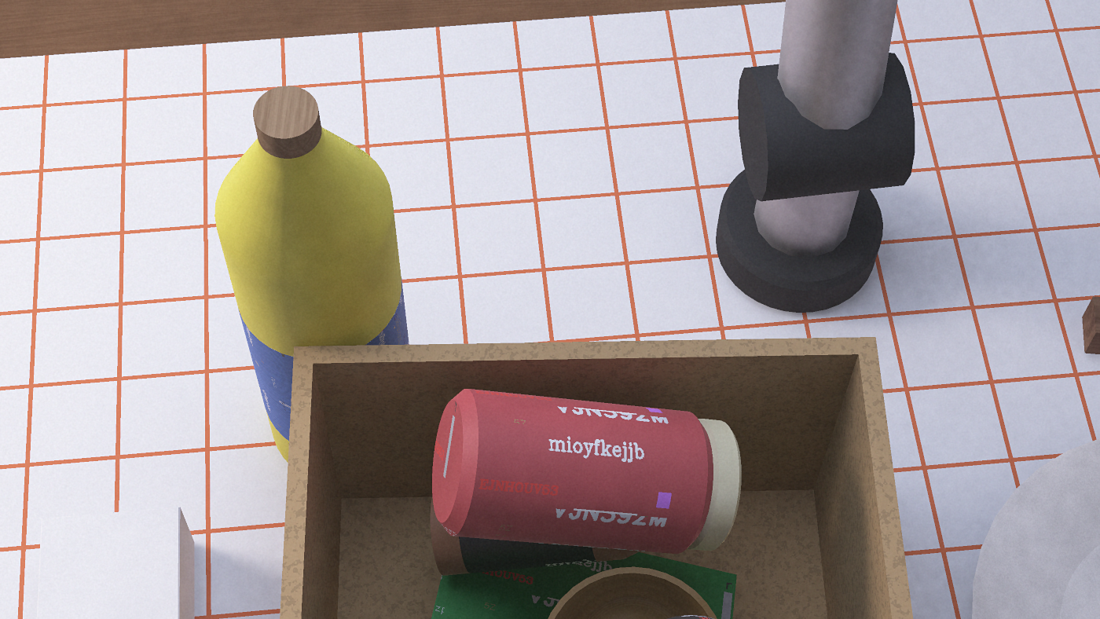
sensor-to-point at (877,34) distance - 967 millimetres
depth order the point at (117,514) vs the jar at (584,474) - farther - The point at (117,514)
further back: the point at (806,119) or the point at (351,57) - The point at (351,57)
